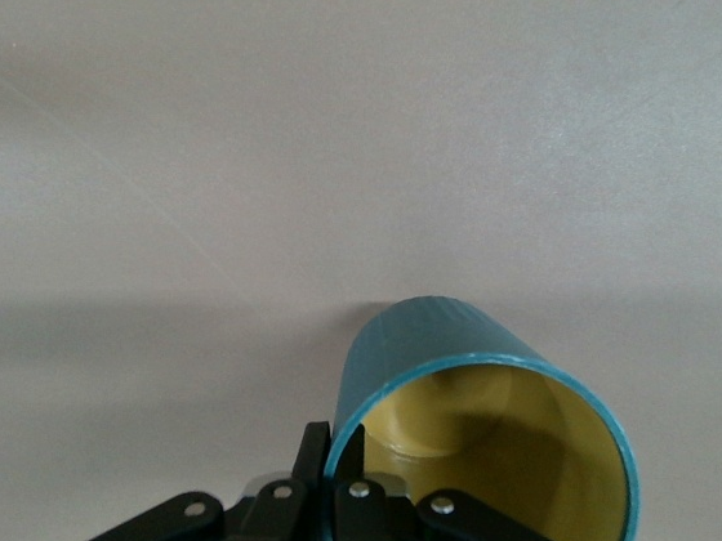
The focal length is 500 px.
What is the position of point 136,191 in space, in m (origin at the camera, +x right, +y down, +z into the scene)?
(-0.113, -0.040, 0.251)

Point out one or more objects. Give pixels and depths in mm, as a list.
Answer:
- cup [480,441]: 209 mm

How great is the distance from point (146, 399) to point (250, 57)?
183 mm

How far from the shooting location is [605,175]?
0.804 feet

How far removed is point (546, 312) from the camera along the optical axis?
25.3 cm

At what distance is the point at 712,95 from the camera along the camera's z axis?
24.0 cm

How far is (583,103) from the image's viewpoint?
9.52 inches

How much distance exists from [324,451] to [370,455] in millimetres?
65

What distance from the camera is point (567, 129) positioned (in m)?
0.243

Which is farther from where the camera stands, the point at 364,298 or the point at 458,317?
the point at 364,298

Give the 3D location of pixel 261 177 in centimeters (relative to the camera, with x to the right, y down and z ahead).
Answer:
(-5.0, -4.7, 24.9)

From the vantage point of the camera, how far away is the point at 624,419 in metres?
0.257

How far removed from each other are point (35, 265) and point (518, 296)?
0.248 metres

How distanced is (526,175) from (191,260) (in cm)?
17.3

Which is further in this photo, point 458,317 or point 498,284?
point 498,284

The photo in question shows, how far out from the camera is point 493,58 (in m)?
0.241

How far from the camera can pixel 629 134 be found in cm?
24.3
